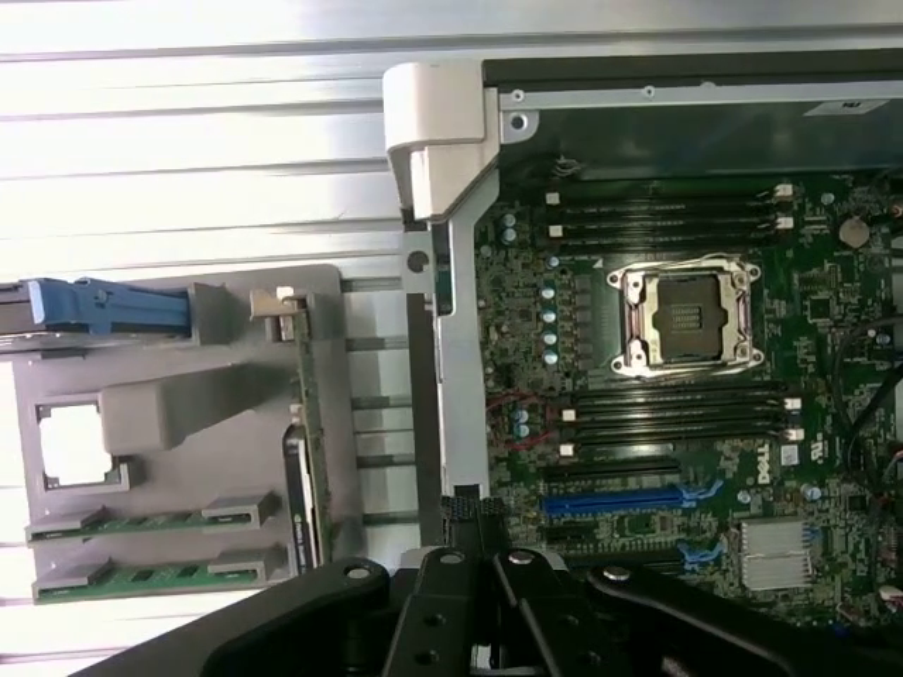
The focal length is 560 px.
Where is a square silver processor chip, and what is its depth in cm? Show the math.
Location: (687, 318)
Edge pixels: (624, 319), (750, 313)
Size in the image = √((750 − 624)² + (319 − 313)²) = 126 px
Actual size ≈ 8.2 cm
Distance = focal length × actual size ÷ size in the image = 560 × 8.2 ÷ 126 = 36.4 cm
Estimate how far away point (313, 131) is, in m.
0.37
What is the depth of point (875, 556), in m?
0.37
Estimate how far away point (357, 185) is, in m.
0.37
